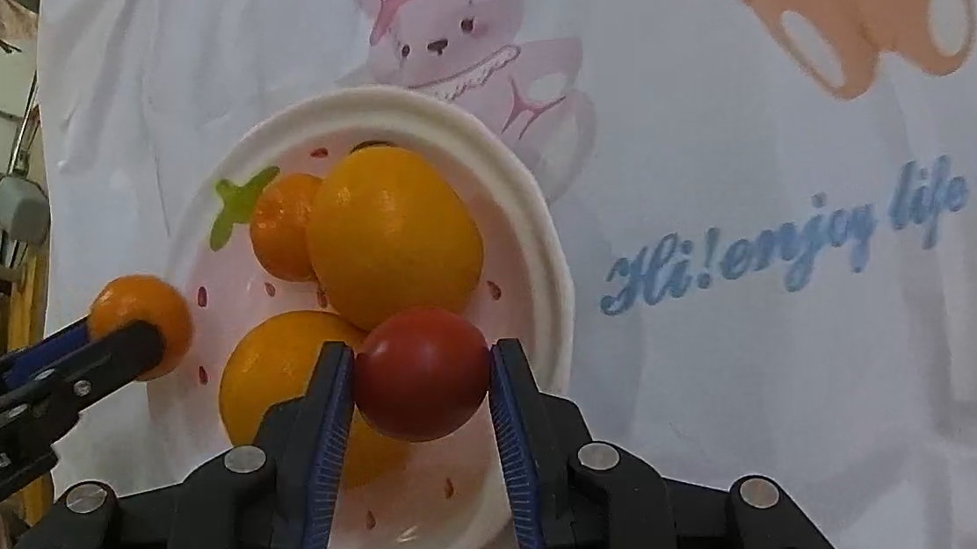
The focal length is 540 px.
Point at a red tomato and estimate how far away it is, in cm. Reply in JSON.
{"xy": [425, 363], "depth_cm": 11.5}
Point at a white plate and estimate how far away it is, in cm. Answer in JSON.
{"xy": [410, 525], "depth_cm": 16.8}
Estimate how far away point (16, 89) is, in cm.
194.2
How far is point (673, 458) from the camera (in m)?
0.13
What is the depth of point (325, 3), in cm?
26.1
